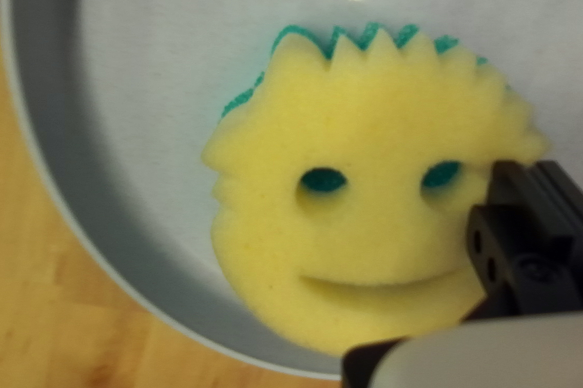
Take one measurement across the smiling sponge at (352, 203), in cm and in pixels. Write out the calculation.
Real size ≈ 9.8 cm
Edges: (293, 342), (424, 34)
Size in the image = sqrt((424 - 293)^2 + (342 - 34)^2) = 335 px
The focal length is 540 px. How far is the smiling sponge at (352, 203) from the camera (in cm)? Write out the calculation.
Depth = focal length * real size / size in the image = 540 * 9.8 / 335 = 15.8 cm
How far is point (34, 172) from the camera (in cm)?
17.9
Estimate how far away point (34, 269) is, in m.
0.196
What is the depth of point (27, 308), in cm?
20.3
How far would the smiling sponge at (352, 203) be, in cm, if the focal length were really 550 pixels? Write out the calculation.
Depth = focal length * real size / size in the image = 550 * 9.8 / 335 = 16.1 cm
